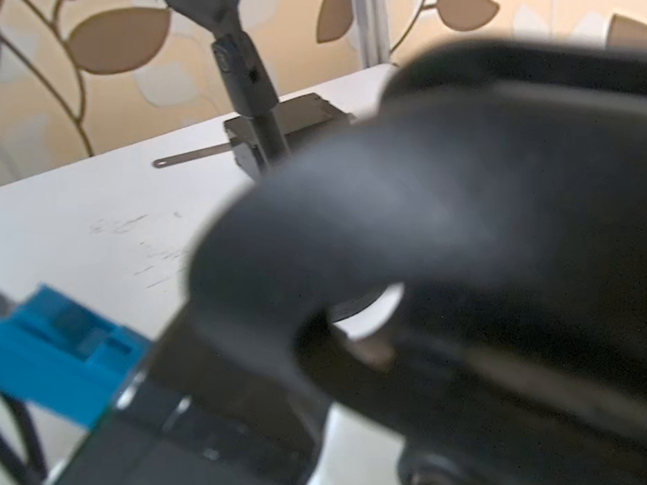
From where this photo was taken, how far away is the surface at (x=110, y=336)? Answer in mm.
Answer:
84 mm
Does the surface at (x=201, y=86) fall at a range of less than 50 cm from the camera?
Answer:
No
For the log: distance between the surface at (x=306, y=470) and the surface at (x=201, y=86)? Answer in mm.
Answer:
669 mm
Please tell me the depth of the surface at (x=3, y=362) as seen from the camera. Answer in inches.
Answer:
3.2 in
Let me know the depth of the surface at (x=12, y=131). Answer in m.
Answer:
0.620 m
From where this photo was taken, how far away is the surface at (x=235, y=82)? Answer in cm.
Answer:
29.9 cm
